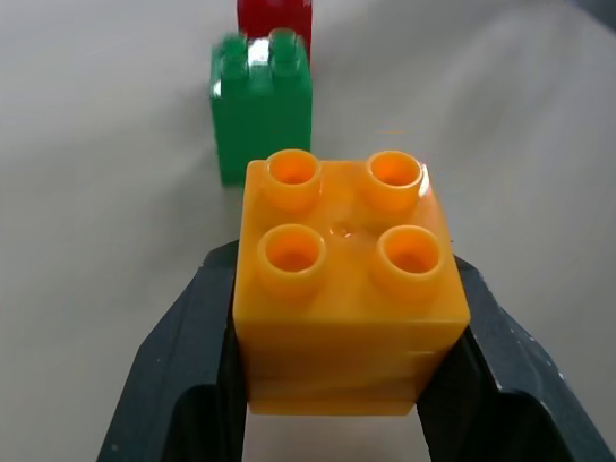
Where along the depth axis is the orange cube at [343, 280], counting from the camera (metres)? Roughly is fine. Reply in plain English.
Close to 0.07 meters.
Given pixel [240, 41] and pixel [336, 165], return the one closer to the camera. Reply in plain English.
Pixel [336, 165], it seems.
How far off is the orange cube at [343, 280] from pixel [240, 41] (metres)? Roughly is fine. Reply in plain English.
0.12 meters
